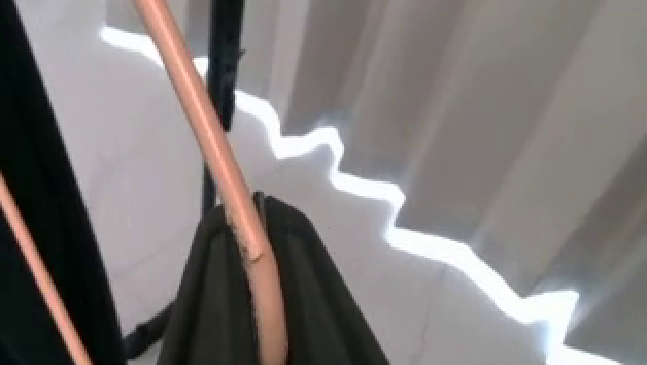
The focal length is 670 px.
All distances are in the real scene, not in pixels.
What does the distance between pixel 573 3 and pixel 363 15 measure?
419 mm

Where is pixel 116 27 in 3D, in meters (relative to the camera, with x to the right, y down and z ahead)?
(-0.570, -0.427, 1.796)

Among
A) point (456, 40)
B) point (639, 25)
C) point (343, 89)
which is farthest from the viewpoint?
point (343, 89)

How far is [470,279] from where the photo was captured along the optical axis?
56.32 inches

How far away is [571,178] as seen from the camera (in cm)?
119.3

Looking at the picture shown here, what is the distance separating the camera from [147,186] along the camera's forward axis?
1463 mm

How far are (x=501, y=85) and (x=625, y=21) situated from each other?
217mm

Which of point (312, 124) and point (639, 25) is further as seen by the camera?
point (312, 124)

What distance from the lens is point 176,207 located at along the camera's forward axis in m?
1.437

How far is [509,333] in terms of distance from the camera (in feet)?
4.495

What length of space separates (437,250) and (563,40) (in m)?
0.513

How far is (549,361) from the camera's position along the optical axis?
1340 millimetres

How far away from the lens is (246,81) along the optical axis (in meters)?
1.631

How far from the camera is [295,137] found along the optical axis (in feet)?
5.195

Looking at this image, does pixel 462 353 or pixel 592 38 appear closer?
pixel 592 38

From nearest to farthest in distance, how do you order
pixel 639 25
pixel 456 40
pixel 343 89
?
pixel 639 25 < pixel 456 40 < pixel 343 89

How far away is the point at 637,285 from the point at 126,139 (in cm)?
107.3

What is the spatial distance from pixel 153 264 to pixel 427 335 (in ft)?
1.843

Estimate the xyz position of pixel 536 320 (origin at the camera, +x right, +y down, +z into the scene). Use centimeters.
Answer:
(40.7, 27.3, 138.3)

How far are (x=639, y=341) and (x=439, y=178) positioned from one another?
44.4 cm

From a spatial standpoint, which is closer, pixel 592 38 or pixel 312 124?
pixel 592 38

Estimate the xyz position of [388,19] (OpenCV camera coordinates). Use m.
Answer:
(0.110, -0.297, 1.298)

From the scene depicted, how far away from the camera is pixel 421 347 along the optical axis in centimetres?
132.2
